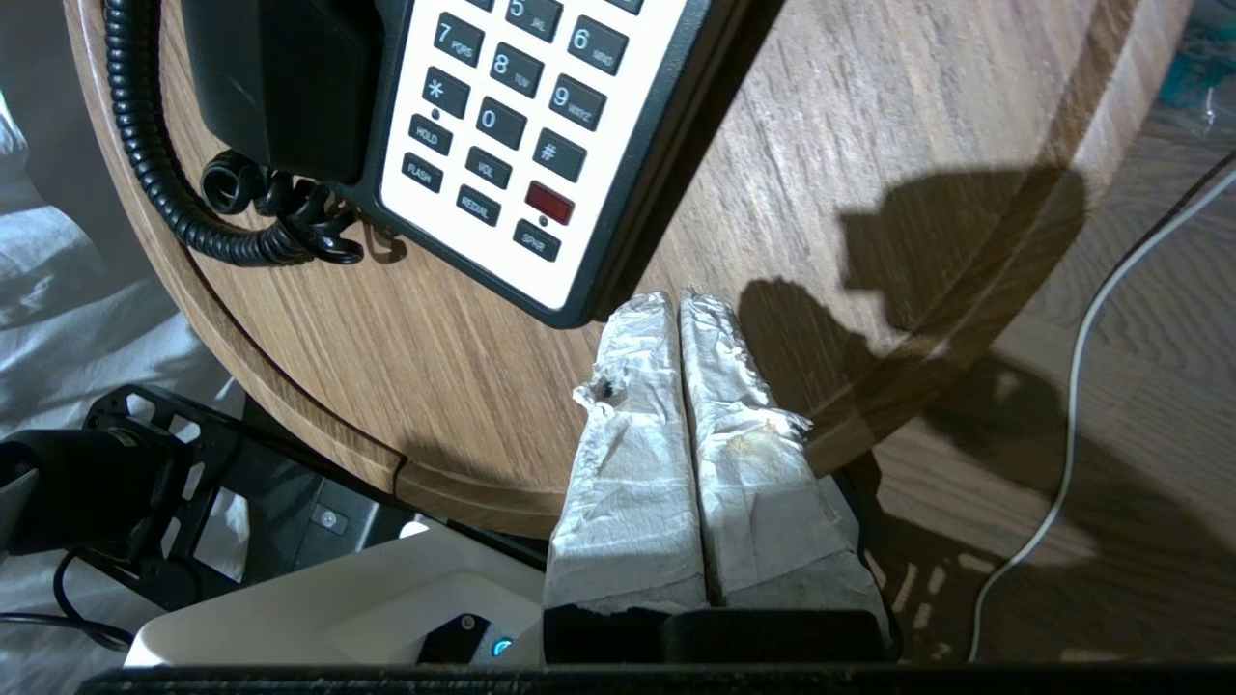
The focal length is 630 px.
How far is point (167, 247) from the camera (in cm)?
28.4
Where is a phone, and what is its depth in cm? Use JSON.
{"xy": [499, 124], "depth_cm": 17.4}
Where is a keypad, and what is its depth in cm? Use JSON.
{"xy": [599, 44], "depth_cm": 15.4}
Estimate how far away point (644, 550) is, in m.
0.07
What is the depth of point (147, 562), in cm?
47.9
